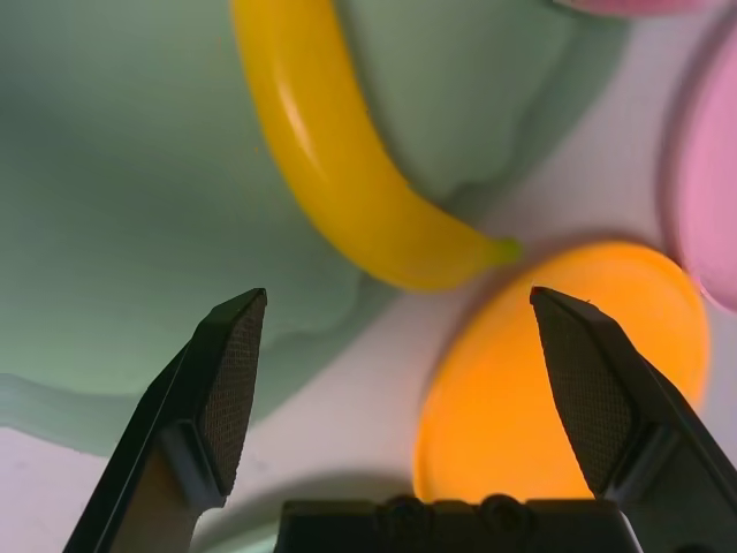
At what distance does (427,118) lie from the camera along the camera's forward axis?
0.193 meters

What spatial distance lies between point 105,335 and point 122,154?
0.235 ft

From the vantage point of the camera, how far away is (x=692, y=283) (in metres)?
0.252

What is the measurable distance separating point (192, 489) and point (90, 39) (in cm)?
14.9

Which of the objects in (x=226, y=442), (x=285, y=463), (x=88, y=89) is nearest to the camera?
(x=226, y=442)

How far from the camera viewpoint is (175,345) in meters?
0.189

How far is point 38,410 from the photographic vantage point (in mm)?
183

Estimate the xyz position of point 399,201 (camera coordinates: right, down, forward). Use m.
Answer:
(0.015, -0.030, 0.184)

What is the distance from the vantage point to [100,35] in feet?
0.495

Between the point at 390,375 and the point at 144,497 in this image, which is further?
the point at 390,375

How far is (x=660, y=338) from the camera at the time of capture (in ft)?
0.873

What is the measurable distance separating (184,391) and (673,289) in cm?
26.6

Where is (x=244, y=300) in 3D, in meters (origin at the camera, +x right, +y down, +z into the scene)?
(-0.030, 0.006, 0.115)

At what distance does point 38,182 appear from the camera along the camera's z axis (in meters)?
0.158

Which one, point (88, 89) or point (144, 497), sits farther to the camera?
point (88, 89)

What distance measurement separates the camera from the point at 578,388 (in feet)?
0.328

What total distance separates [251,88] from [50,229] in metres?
0.090

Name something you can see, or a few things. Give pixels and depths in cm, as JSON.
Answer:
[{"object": "yellow plate", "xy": [501, 398], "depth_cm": 24.6}]
